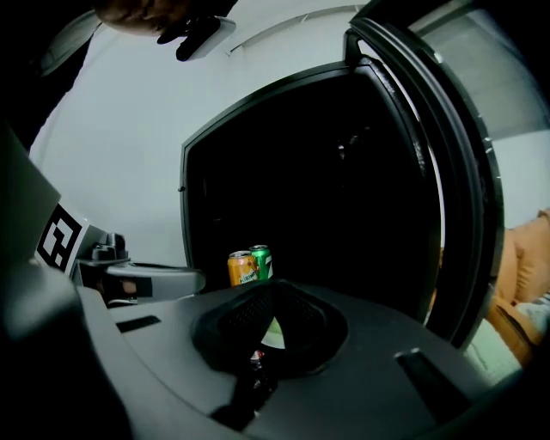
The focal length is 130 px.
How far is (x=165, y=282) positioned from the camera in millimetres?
121

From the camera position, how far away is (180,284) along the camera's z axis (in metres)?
0.131

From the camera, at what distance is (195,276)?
14.3cm

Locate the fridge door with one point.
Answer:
(448, 172)

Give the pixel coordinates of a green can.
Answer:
(261, 258)
